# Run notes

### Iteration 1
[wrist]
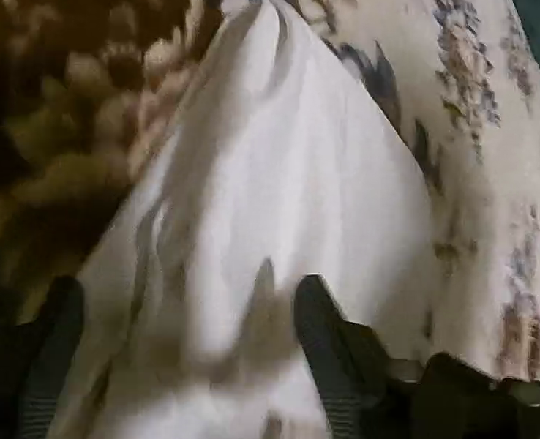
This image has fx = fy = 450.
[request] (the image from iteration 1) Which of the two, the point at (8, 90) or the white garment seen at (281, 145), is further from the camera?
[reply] white garment seen at (281, 145)

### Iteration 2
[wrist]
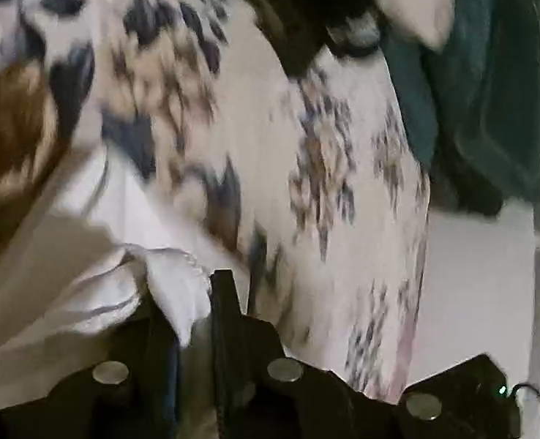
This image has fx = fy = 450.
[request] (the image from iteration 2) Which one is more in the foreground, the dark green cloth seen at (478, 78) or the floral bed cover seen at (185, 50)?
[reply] floral bed cover
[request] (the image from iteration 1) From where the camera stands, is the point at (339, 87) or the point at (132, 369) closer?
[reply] point at (132, 369)
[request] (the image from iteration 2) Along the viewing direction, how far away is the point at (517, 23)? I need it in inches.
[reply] 35.9
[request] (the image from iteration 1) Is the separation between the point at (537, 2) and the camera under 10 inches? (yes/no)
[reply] No
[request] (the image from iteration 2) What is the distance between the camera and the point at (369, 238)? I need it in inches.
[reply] 24.2
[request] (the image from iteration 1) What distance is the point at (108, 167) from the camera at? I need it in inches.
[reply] 5.9
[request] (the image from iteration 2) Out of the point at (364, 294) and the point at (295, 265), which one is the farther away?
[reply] point at (364, 294)
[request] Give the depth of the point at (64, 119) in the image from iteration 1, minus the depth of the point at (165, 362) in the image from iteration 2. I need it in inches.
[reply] 2.1
